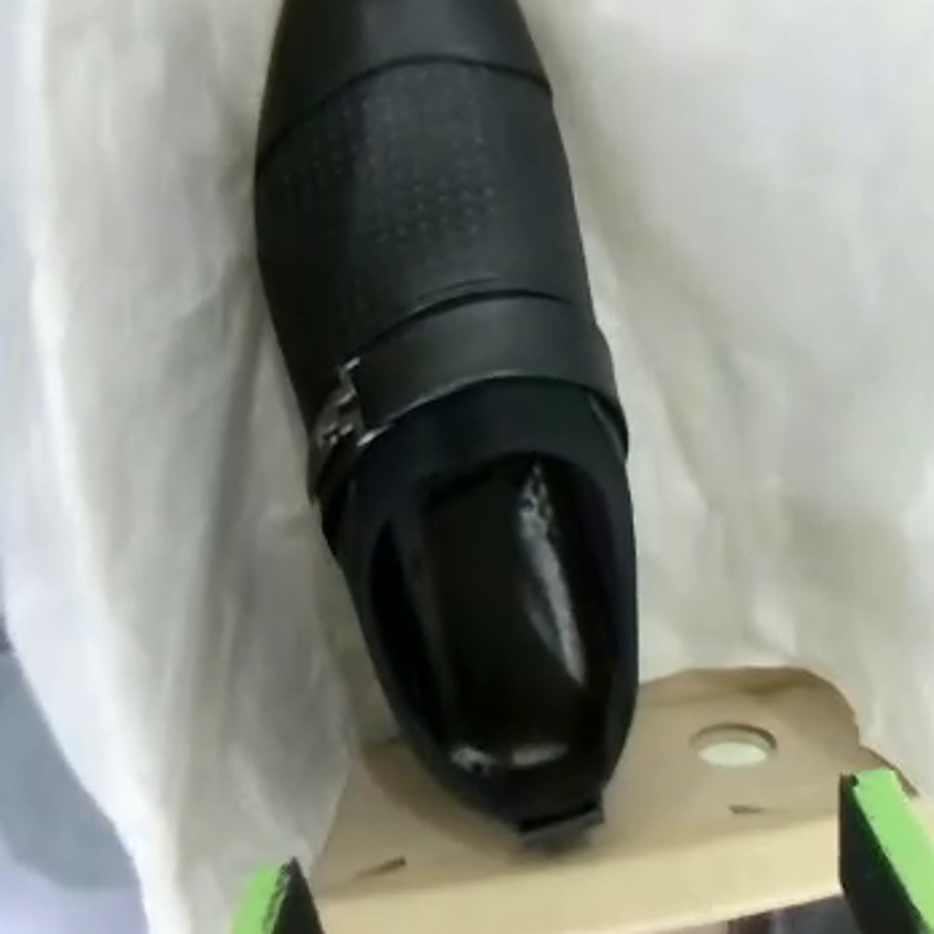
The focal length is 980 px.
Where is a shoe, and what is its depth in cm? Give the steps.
Location: (420, 245)
Endpoints: (297, 397), (598, 330)
Span in the image = √((598 - 297)² + (397 - 330)²) = 308 px
Physical span ≈ 7.8 cm
Distance = focal length × physical span / span in the image = 980 × 7.8 / 308 = 24.8 cm
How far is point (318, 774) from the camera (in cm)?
29.0
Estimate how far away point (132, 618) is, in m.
0.212
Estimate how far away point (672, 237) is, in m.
0.298
